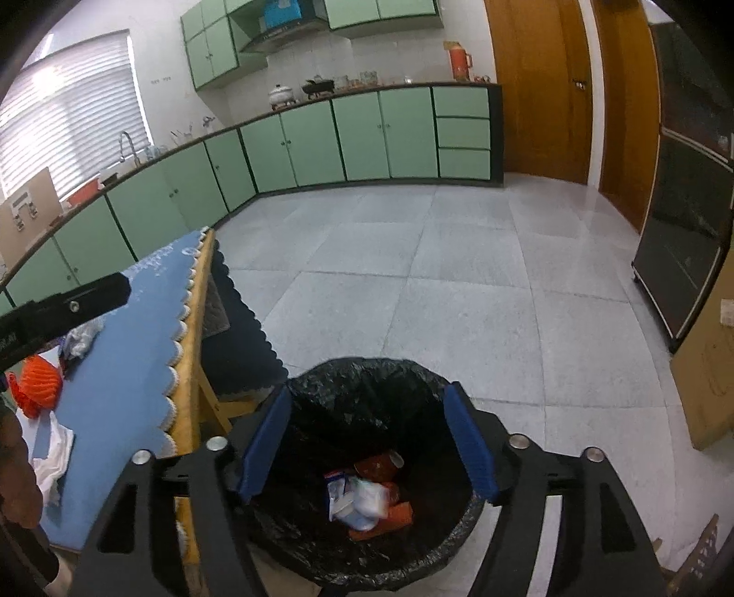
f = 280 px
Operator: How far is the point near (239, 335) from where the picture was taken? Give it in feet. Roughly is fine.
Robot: About 2 feet.
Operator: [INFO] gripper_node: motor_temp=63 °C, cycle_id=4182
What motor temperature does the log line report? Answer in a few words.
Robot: 63 °C
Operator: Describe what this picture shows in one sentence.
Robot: A gripper is held over a bin lined with black plastic in a kitchen with green cupboards, a grey tiled floor and a table with a blue cover.
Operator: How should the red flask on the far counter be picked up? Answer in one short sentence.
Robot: Grip it firmly around its body and keep it upright.
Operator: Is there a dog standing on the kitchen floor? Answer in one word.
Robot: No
